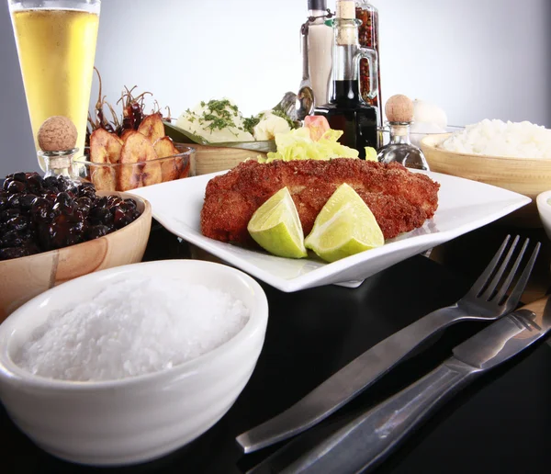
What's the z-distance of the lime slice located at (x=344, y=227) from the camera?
0.506 m
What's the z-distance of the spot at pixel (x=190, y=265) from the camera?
0.455 m
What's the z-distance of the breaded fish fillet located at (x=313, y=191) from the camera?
0.567 m
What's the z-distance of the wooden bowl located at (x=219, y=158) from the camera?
0.777 m
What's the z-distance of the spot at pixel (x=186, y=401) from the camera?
0.373 m
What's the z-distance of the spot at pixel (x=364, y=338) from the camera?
0.464 m
